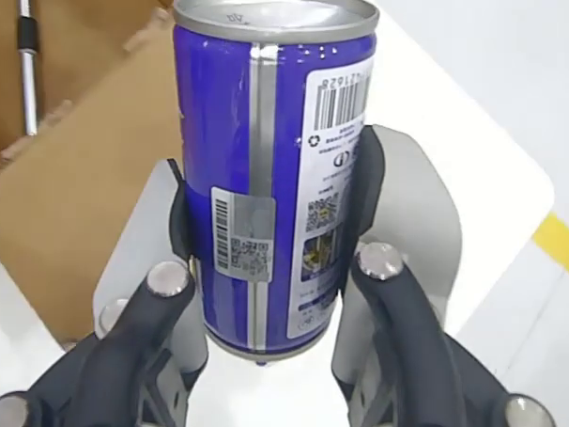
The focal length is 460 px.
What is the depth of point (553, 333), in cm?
109.9
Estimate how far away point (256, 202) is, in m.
0.10
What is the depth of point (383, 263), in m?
0.09
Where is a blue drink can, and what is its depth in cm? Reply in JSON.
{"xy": [273, 170], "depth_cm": 9.2}
